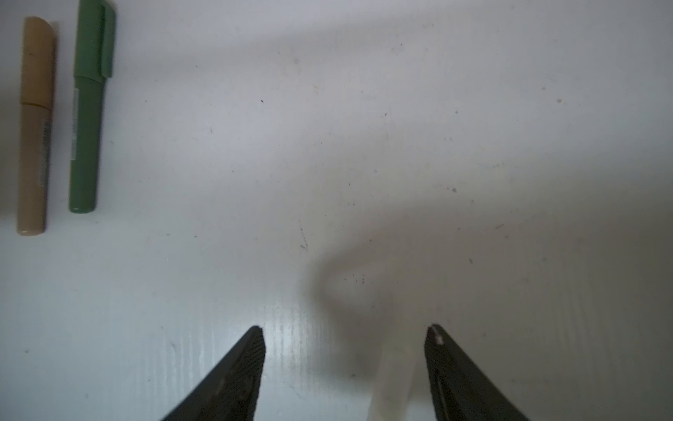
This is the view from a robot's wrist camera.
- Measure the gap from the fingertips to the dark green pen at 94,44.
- ~22.6 centimetres
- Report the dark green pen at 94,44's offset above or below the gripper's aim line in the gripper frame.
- 10.7 centimetres up
